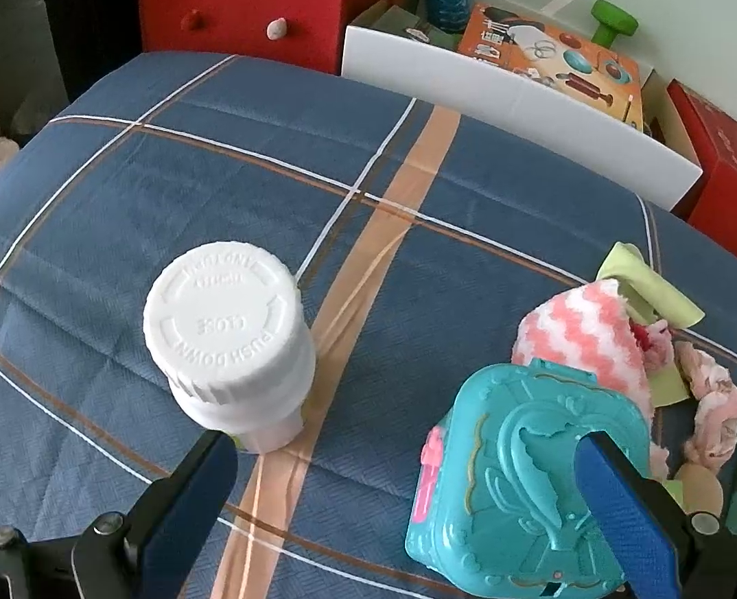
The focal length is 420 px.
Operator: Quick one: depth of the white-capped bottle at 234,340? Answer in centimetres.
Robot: 11.6
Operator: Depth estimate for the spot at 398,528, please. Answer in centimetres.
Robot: 17.8
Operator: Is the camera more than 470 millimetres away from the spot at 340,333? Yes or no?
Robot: No.
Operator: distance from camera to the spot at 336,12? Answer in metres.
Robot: 0.355
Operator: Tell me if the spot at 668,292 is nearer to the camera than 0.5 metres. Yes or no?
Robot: Yes.
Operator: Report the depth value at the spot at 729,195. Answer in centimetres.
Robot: 36.9
